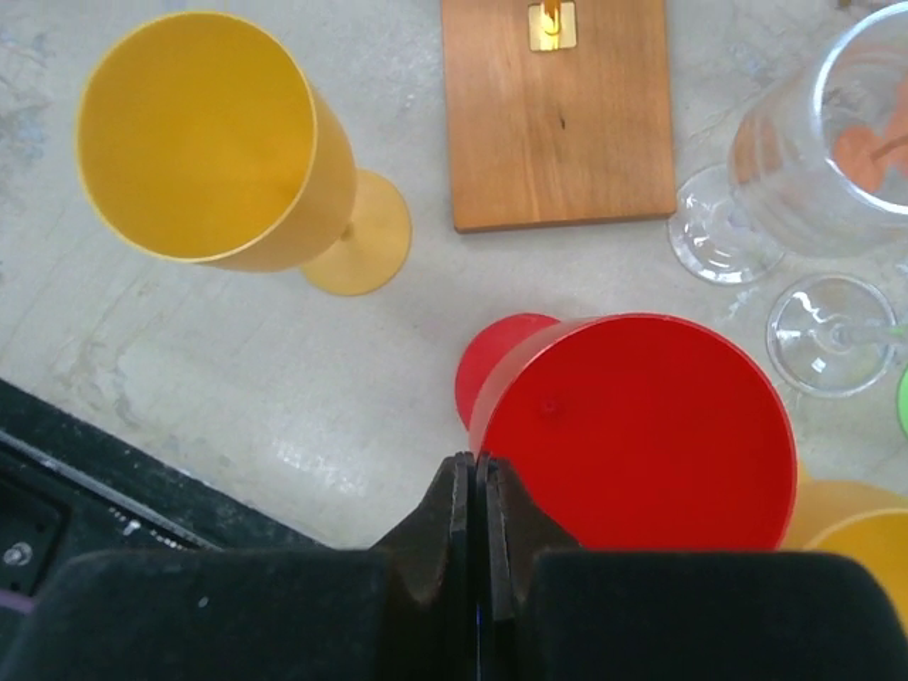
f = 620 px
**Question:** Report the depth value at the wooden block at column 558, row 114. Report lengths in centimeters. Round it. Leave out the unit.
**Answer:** 33

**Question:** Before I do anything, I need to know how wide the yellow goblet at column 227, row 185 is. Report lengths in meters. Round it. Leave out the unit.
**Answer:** 0.08

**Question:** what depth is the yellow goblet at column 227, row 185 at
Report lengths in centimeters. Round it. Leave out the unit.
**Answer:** 27

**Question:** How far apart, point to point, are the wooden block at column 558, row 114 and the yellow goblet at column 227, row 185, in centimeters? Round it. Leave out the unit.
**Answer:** 17

